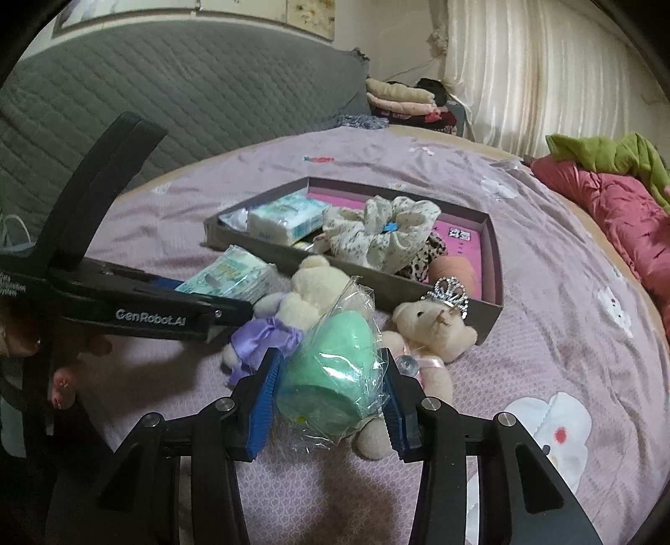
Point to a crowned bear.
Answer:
(436, 323)

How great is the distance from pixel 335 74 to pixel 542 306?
1.550 m

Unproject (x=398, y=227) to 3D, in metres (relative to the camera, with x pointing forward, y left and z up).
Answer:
(0.208, -0.057, 0.050)

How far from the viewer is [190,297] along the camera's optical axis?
0.113 m

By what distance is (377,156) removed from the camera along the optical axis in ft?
1.942

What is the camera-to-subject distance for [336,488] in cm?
10.3

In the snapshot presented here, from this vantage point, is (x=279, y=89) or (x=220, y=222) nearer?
(x=220, y=222)

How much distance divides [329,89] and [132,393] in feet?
4.966

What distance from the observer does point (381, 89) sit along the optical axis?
1456 millimetres

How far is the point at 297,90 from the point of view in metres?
0.913

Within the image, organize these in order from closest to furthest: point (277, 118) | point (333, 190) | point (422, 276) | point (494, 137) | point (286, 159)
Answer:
point (422, 276) → point (333, 190) → point (286, 159) → point (277, 118) → point (494, 137)

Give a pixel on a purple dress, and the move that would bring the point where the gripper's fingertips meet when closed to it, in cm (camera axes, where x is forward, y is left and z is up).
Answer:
(267, 339), offset (1.9, 3.8, 0.6)

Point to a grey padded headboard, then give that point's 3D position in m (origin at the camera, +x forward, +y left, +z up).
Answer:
[168,92], at (0.465, 0.461, 0.551)

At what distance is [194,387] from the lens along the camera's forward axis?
147 millimetres

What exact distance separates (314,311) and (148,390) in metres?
0.135

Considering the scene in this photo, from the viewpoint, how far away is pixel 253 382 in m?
0.087

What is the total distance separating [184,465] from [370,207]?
9.34 inches

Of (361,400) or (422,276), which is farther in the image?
(422,276)

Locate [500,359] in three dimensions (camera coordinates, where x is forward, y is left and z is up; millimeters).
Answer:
(152, -122, -52)

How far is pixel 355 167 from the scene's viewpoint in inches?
20.75
